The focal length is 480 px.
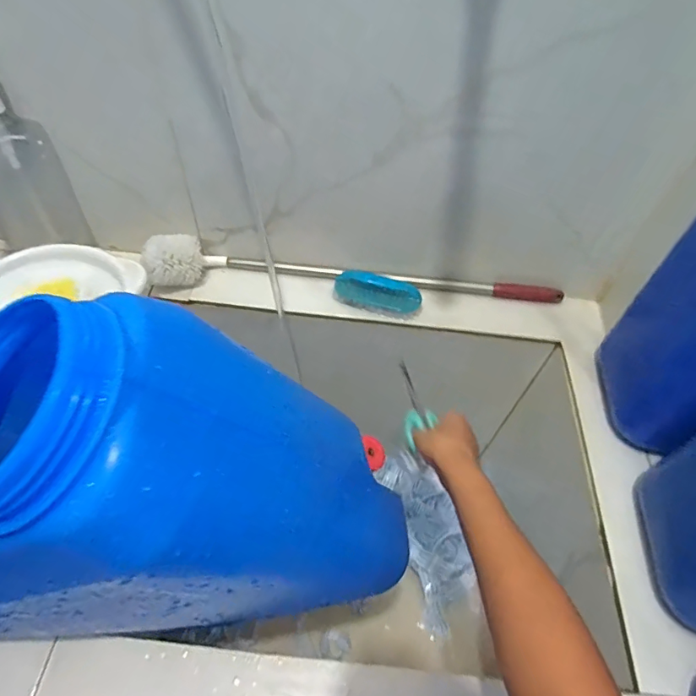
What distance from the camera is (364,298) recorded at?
2.250 ft

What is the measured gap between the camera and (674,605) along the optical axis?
0.46 m

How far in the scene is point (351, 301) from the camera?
687 mm

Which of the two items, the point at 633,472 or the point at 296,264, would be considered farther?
the point at 296,264

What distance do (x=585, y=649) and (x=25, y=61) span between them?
0.79 metres

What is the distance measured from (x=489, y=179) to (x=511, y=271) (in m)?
0.16

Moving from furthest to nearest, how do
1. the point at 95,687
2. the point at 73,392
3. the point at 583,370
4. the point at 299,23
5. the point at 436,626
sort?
the point at 436,626 > the point at 583,370 > the point at 299,23 > the point at 95,687 > the point at 73,392

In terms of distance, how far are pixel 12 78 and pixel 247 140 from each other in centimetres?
28.5

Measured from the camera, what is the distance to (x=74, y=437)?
216 millimetres

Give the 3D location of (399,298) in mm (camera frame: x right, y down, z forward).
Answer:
(73, -70, 680)

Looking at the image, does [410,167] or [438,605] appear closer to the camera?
[410,167]

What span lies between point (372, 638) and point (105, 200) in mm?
819

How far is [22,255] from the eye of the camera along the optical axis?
60.5 cm

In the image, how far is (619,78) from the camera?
1.644ft

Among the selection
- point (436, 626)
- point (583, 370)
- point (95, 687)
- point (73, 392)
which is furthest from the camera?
point (436, 626)

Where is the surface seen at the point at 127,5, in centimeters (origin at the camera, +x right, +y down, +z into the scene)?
(-24.9, -38.7, 54.6)

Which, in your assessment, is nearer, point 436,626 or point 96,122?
point 96,122

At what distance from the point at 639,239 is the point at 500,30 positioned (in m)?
0.33

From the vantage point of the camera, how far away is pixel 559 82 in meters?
0.51

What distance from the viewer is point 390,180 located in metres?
0.59

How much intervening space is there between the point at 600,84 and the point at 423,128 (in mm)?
187

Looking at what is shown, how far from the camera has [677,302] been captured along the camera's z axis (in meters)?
0.48

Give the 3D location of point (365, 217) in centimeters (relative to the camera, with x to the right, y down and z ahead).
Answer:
(2.3, -17.1, 63.4)
